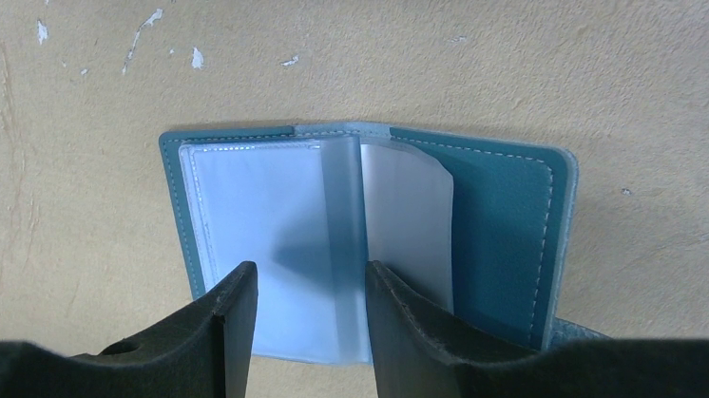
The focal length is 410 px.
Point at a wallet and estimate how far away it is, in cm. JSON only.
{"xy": [316, 199], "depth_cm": 15.4}
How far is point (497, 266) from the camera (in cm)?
13.3
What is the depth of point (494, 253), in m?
0.132
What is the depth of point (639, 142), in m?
0.123
